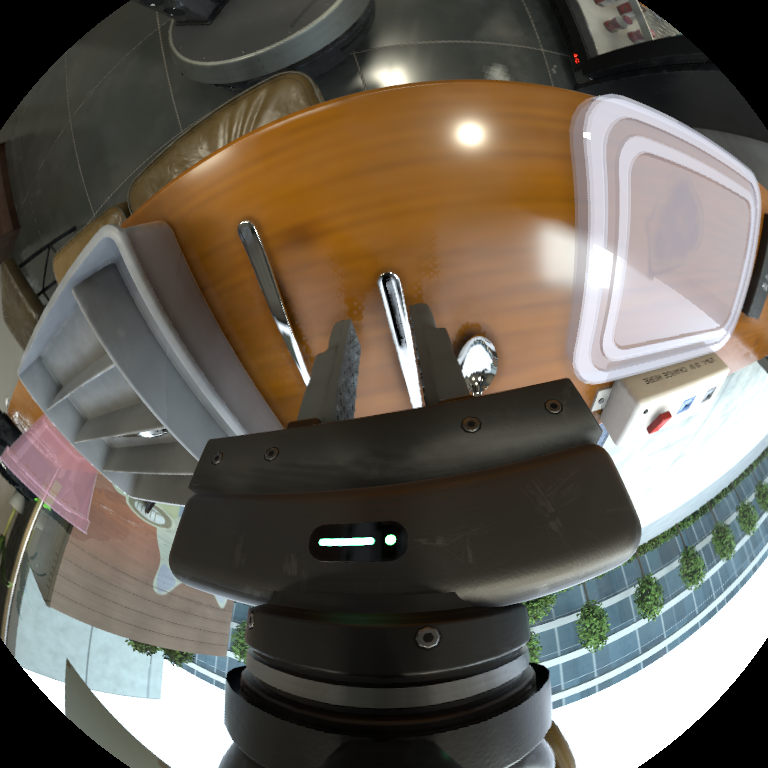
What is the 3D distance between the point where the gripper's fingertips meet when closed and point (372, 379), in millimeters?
54

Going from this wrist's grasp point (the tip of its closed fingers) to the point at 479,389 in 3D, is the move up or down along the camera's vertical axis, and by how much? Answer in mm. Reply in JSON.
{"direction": "down", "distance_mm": 35}

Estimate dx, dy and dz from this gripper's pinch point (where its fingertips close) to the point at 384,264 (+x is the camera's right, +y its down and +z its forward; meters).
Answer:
(0.000, -0.034, -0.008)

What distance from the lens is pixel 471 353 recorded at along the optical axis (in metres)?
0.177

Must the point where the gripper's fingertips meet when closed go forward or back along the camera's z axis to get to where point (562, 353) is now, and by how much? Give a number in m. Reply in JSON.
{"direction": "forward", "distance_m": 0.029}

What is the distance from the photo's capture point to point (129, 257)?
0.264 ft

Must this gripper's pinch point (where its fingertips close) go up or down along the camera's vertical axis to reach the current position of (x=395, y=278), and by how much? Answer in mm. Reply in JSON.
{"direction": "up", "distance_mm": 27}

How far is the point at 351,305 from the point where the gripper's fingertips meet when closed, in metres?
0.026

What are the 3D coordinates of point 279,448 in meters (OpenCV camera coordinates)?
(-0.027, 0.017, 0.068)

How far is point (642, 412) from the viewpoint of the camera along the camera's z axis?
0.164 m

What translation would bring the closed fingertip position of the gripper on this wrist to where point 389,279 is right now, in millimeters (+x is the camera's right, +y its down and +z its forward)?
(3, -26, -5)

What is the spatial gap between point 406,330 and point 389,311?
16mm

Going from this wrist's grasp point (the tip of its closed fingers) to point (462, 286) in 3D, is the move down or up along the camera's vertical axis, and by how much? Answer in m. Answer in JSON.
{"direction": "up", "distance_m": 0.025}

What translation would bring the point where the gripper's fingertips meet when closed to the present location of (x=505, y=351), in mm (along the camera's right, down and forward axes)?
(84, 9, 29)

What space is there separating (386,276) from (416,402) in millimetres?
88

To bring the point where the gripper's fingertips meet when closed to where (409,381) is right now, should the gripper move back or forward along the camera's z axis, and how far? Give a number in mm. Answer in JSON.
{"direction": "forward", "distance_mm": 33}

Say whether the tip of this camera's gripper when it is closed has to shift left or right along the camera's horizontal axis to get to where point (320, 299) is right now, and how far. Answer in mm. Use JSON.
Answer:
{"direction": "left", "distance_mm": 37}

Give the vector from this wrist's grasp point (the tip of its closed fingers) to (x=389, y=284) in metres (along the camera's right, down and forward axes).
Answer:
(0.003, -0.024, -0.003)

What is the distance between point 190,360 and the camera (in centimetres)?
12.2
